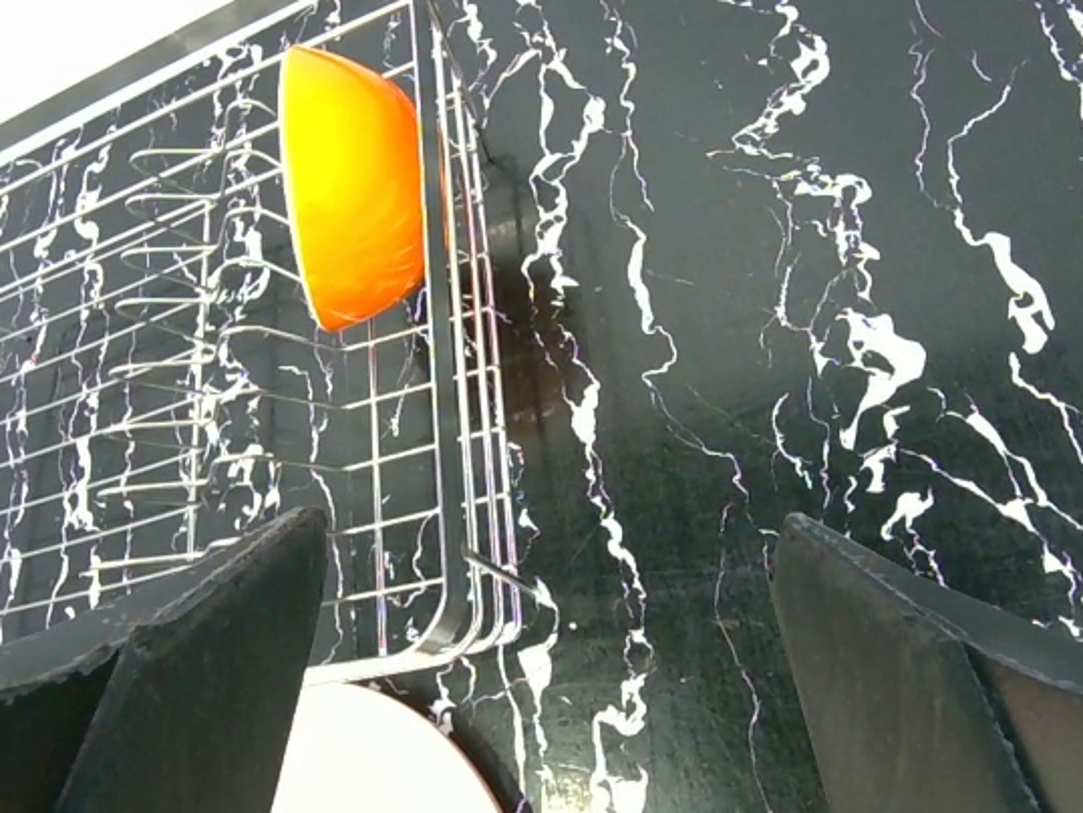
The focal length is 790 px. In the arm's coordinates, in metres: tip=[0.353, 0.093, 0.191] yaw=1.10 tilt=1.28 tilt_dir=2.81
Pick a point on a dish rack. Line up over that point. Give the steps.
Dish rack: pixel (153, 401)
Going straight down, the gripper lands at: (736, 637)
Gap right in the picture ≈ -0.328 m
Gap up in the picture ≈ 0.151 m
Picture right, in the arm's axes = (cos(yaw), sin(yaw)) = (cos(1.10), sin(1.10)) = (0.454, 0.891)
Picture up, in the arm's axes = (-sin(yaw), cos(yaw)) = (-0.891, 0.454)
Move = gap right · picture right + gap up · picture up = -0.328 · (0.454, 0.891) + 0.151 · (-0.891, 0.454) = (-0.283, -0.224) m
New position = tip + move = (0.353, 0.093) + (-0.283, -0.224) = (0.070, -0.131) m
Distance to move = √((-0.283)² + (-0.224)²) = 0.361 m
Lined up before the move (within 0.02 m)? 0.361 ≥ 0.02, so no
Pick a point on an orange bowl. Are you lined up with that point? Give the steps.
Orange bowl: pixel (351, 139)
Going straight down, the gripper lands at: (736, 637)
Gap right in the picture ≈ -0.100 m
Gap up in the picture ≈ 0.170 m
Picture right, in the arm's axes = (cos(yaw), sin(yaw)) = (cos(1.10), sin(1.10)) = (0.454, 0.891)
Picture up, in the arm's axes = (-sin(yaw), cos(yaw)) = (-0.891, 0.454)
Move = gap right · picture right + gap up · picture up = -0.100 · (0.454, 0.891) + 0.170 · (-0.891, 0.454) = (-0.197, -0.012) m
New position = tip + move = (0.353, 0.093) + (-0.197, -0.012) = (0.156, 0.081) m
Distance to move = √((-0.197)² + (-0.012)²) = 0.197 m
Lined up (within 0.02 m)? 0.197 ≥ 0.02, so no
